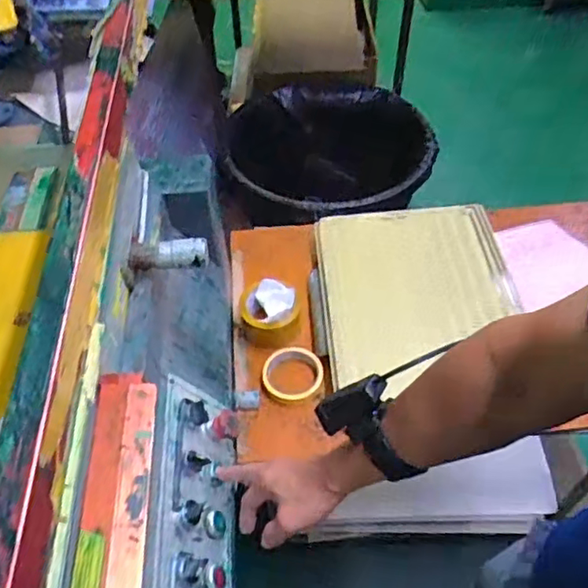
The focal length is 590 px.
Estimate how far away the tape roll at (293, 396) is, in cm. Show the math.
Edges: (261, 375), (324, 375)
Real span ≈ 9.8 cm
Span in pixels = 324 − 261 = 63 px
Distance from the camera = focal length × real span ÷ span in pixels = 590 × 9.8 ÷ 63 = 91.8 cm
